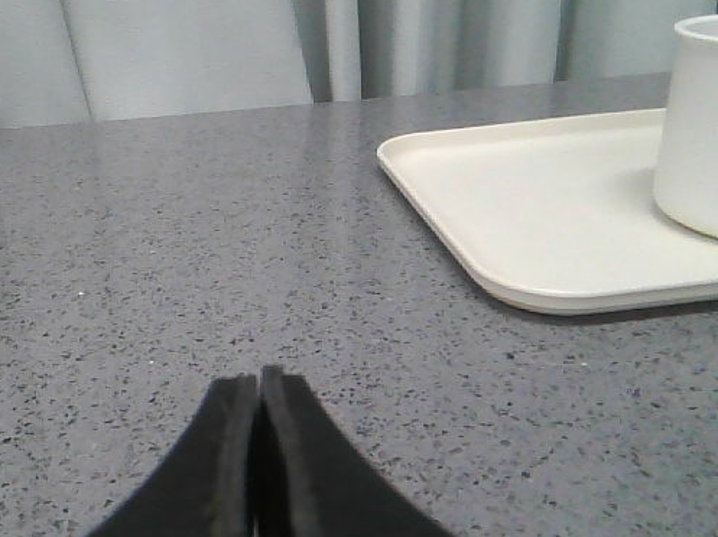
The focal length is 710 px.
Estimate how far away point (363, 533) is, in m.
0.070
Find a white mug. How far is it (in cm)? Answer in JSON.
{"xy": [686, 162], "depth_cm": 31.9}
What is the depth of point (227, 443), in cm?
9.3
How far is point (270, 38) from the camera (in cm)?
58.1
